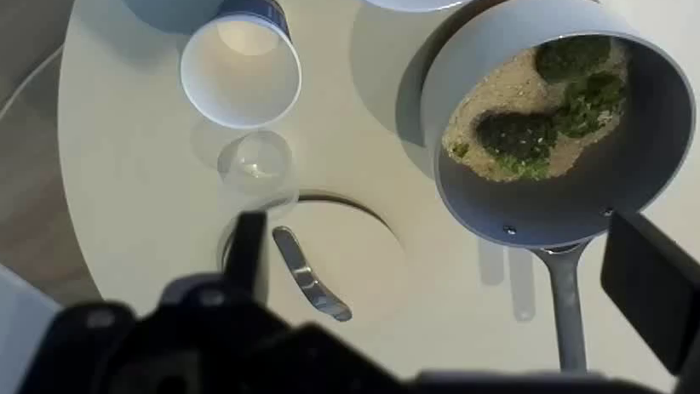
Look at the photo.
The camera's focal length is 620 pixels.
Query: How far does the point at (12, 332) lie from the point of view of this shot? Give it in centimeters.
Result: 151.5 cm
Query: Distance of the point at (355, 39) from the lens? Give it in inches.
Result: 21.8 in
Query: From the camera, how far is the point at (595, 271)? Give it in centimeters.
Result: 74.7 cm
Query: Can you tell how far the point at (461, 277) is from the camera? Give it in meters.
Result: 0.737 m
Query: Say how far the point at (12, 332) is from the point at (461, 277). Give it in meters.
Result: 1.259 m
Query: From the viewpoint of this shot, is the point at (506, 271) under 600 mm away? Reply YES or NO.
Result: NO
